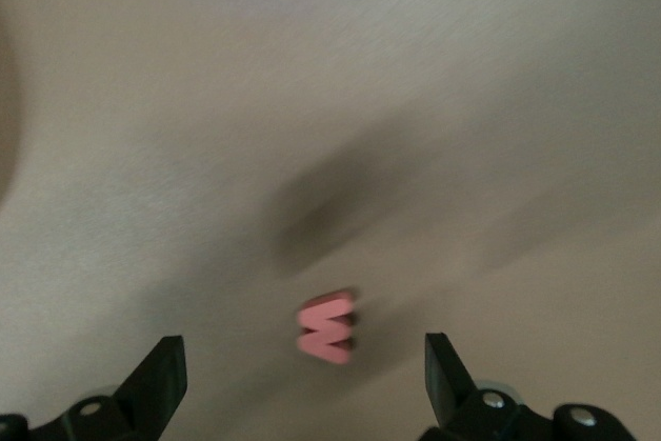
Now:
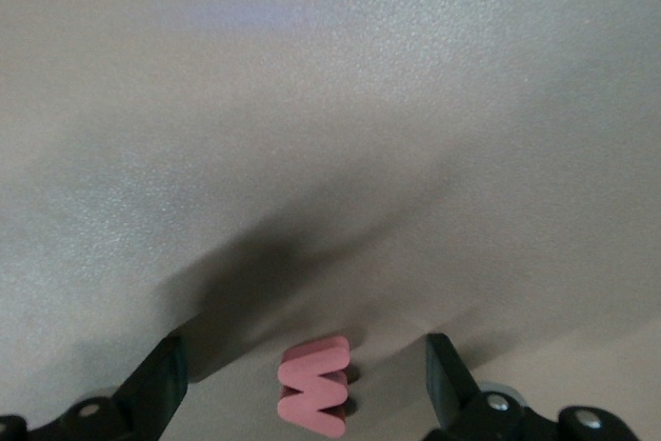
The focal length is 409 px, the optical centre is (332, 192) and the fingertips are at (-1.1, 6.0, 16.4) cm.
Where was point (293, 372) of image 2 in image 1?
[309, 316]
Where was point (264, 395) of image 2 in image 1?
[285, 331]
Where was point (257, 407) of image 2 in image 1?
[279, 341]
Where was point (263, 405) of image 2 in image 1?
[284, 339]
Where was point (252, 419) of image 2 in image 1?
[274, 350]
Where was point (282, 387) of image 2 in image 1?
[300, 328]
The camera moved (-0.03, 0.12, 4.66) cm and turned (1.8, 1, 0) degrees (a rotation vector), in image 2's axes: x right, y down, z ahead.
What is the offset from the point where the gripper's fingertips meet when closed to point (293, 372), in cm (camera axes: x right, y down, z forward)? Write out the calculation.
Same point in image 1: (309, 316)
Lens distortion: small
Corrected for the turn = (309, 316) rotated by (-1.8, -1, 0) degrees = (302, 330)
Shift in y = 330 - 372 = -42 px
Pixels from centre = 330 - 192 = 138 px
Depth = (focal length * move down - pixels from centre * move ahead) / shift = (409 * 0.12 - 138 * 4.66) / (-42) = (49.08 - 643.08) / (-42) = -594 / (-42) = 14.1 cm
Right of the camera = (x - centre x) * depth / focal length = (293 - 332) * 14.1 / 409 = -1.3 cm
Down from the camera = (y - centre y) * depth / focal length = (372 - 192) * 14.1 / 409 = 6.2 cm
From the fingertips = (right, down, depth) - fingertips = (-1.3, 6.2, 14.1) - (-1.1, 6.0, 16.4) = (-0.2, 0.2, -2.3) cm
Is that point where the fingertips would close? yes
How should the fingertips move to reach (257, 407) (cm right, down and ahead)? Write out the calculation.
Same point in image 1: (279, 341)
Lens distortion: small
Corrected for the turn = (279, 341) rotated by (-1.8, -1, 0) degrees = (271, 356)
Shift in y = 356 - 407 = -51 px
Pixels from centre = 356 - 192 = 164 px
Depth = (focal length * move down - pixels from centre * move ahead) / shift = (409 * 0.12 - 164 * 4.66) / (-51) = (49.08 - 764.24) / (-51) = -715.16 / (-51) = 14.0 cm
Right of the camera = (x - centre x) * depth / focal length = (257 - 332) * 14.0 / 409 = -2.6 cm
Down from the camera = (y - centre y) * depth / focal length = (407 - 192) * 14.0 / 409 = 7.4 cm
From the fingertips = (right, down, depth) - fingertips = (-2.6, 7.4, 14.0) - (-1.1, 6.0, 16.4) = (-1.5, 1.4, -2.4) cm
Is that point where the fingertips would close? maybe
